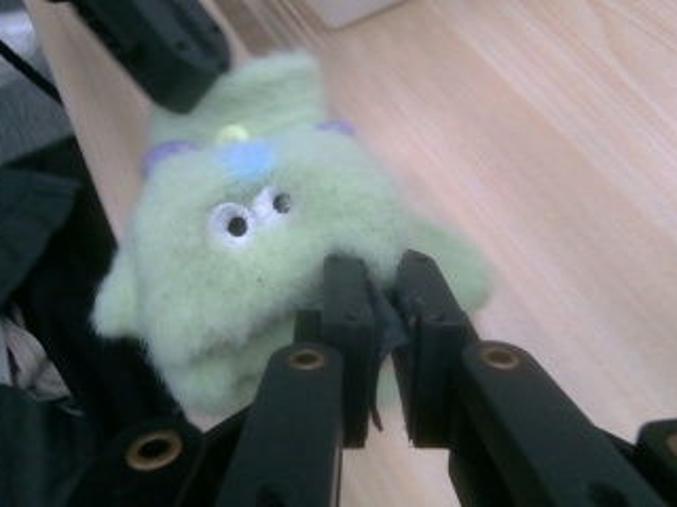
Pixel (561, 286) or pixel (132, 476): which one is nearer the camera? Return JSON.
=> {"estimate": "pixel (132, 476)"}
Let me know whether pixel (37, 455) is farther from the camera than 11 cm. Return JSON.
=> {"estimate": true}
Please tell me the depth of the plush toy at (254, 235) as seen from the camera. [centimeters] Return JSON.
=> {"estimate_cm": 9.5}
